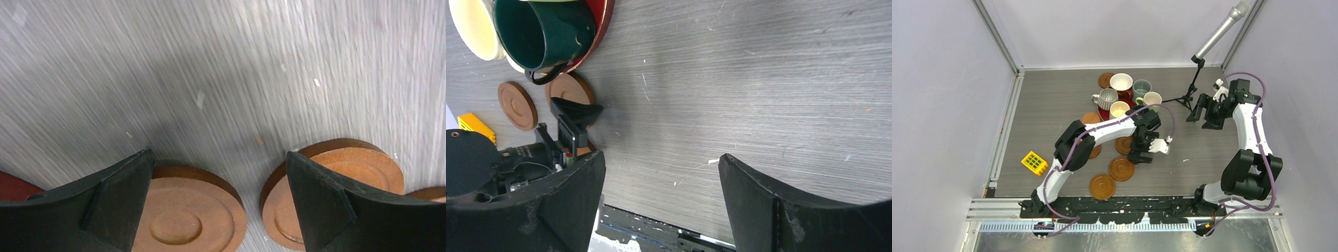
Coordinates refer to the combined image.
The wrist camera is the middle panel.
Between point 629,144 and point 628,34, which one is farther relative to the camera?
point 629,144

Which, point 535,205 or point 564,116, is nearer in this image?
point 535,205

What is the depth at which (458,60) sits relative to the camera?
1.734ft

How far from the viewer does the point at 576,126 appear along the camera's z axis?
0.27 metres

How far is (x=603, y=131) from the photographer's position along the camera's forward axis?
1.295 ft

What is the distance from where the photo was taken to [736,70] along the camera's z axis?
0.25 metres

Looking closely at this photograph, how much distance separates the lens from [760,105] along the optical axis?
25.3 centimetres

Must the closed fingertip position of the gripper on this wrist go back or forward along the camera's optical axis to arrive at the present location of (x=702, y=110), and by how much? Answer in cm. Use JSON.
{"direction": "forward", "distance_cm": 13.9}

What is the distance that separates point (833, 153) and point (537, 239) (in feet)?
0.90

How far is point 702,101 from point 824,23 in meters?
0.14

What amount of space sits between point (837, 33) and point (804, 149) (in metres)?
0.12

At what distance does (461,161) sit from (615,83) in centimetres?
20.2

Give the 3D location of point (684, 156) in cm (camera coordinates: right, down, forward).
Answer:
(2.7, 4.1, 33.4)

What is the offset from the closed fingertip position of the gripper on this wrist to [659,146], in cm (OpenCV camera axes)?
(-0.8, 0.8, 19.9)

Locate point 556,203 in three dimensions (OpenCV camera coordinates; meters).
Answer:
(-0.040, 0.027, 0.082)

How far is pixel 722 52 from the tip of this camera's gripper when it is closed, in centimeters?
15.5

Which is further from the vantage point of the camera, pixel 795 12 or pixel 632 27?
pixel 632 27

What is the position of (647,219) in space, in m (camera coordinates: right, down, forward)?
(-0.036, 0.178, 0.442)

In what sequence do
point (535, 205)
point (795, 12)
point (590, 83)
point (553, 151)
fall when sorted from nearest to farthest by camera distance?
point (535, 205)
point (795, 12)
point (553, 151)
point (590, 83)

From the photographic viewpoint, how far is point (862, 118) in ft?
0.70

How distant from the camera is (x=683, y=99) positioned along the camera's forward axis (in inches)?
11.60

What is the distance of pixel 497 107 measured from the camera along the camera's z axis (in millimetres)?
535

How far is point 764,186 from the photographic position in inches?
3.43

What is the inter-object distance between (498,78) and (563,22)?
328mm

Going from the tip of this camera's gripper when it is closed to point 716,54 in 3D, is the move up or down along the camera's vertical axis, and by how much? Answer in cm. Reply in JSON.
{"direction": "up", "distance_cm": 10.0}

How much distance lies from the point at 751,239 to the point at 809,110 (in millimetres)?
189

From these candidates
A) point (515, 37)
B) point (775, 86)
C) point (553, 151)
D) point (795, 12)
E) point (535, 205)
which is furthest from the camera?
point (515, 37)
